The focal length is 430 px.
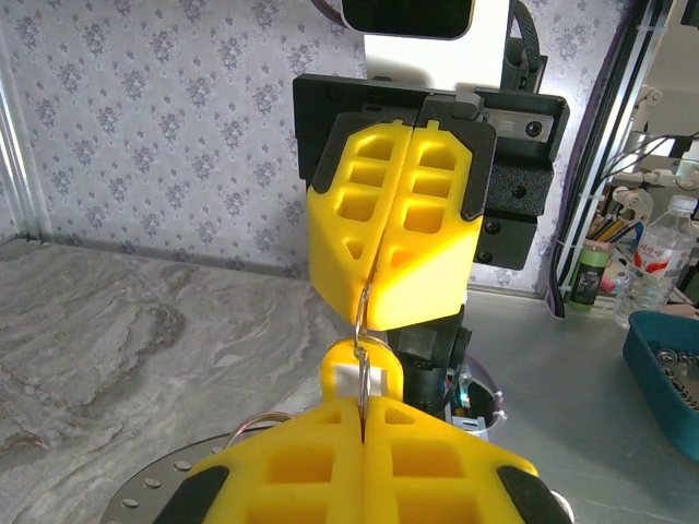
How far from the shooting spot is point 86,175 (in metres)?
0.81

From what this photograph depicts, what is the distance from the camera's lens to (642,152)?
24.89 inches

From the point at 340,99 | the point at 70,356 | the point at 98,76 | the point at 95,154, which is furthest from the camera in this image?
the point at 95,154

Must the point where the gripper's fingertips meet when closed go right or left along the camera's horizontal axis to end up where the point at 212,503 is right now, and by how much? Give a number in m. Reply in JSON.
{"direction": "left", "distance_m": 0.020}

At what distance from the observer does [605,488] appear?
1.451 feet

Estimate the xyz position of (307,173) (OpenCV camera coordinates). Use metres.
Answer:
(-0.020, -0.038, 0.182)

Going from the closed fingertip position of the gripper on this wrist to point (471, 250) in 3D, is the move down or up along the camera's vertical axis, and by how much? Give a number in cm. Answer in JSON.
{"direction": "up", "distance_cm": 3.8}

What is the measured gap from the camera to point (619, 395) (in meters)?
0.57

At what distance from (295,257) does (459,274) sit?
73.0cm

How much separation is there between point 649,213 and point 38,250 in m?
1.35

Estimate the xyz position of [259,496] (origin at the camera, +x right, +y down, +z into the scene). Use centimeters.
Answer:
(-1.3, 3.2, 5.8)

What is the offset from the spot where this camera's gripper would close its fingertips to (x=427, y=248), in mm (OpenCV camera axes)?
(18, -39, 20)

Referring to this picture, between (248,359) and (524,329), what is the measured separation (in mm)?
437

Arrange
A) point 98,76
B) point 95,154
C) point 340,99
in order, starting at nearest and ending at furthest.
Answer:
point 340,99 → point 98,76 → point 95,154

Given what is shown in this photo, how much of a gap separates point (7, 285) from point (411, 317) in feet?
2.57

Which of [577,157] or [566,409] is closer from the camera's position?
[566,409]

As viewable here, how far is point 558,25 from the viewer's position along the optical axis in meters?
0.62

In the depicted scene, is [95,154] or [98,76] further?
[95,154]

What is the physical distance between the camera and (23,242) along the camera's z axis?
789 millimetres

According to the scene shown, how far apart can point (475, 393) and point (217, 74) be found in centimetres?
63.4

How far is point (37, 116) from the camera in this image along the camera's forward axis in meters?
0.77

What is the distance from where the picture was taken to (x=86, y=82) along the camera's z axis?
73.3cm

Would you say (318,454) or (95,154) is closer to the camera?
(318,454)

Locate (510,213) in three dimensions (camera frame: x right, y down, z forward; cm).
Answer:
(6.3, -2.0, 17.2)

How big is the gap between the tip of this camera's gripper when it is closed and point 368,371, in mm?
12

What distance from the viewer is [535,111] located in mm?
155

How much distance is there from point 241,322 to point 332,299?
0.55 m
